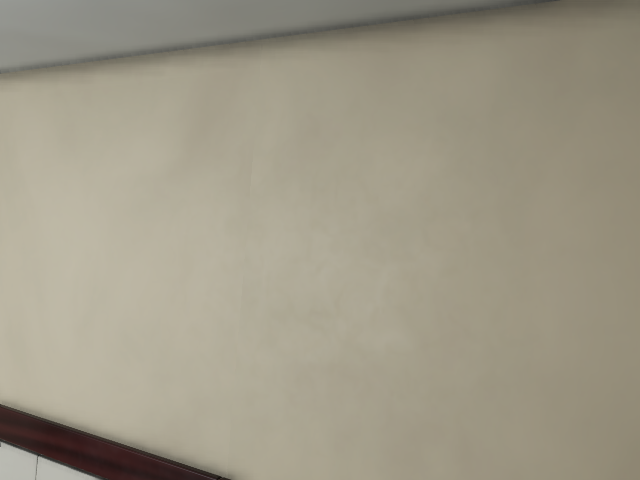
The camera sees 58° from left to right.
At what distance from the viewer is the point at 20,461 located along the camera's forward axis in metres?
1.051

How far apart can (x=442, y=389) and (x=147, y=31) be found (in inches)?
25.66

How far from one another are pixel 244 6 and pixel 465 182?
35.7cm

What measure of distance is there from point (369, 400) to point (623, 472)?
28.8 cm

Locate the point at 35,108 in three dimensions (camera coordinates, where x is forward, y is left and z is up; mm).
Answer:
(1087, 540, 250)

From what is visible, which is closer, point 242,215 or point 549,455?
point 549,455

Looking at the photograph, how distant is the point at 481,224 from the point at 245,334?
0.368 m

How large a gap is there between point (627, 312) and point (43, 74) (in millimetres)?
1046

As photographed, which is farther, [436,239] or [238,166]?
[238,166]

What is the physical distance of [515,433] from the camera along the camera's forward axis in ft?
2.110

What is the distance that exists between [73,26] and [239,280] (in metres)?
0.451

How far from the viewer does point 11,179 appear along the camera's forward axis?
1111 millimetres

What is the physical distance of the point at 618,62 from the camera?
2.015 ft

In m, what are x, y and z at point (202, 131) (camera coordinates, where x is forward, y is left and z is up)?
(0.887, 0.182, 0.168)

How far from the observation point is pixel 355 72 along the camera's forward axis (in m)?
0.765

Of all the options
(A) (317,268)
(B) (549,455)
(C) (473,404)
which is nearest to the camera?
(B) (549,455)

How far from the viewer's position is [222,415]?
0.839 metres

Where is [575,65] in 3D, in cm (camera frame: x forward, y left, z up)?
(63.4, -28.3, 19.3)

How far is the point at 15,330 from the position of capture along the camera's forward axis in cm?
107.9

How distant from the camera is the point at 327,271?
76.9 centimetres

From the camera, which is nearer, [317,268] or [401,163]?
[401,163]

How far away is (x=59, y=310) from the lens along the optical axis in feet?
3.355

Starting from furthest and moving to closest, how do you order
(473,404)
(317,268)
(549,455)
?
(317,268)
(473,404)
(549,455)
